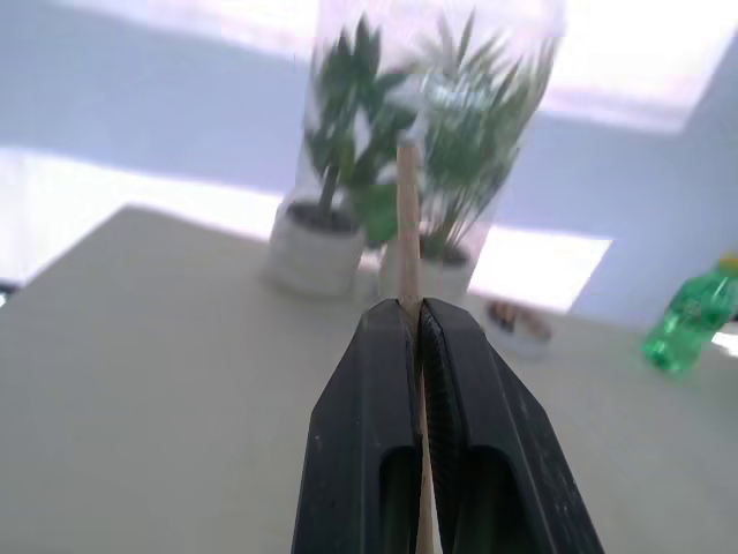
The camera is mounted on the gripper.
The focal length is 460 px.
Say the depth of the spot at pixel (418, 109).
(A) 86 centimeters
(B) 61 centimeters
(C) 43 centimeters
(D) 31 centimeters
(C)
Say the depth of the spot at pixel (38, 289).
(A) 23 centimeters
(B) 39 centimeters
(B)
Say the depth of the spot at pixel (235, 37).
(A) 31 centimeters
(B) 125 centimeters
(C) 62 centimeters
(C)
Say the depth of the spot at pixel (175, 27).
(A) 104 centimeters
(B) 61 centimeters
(B)
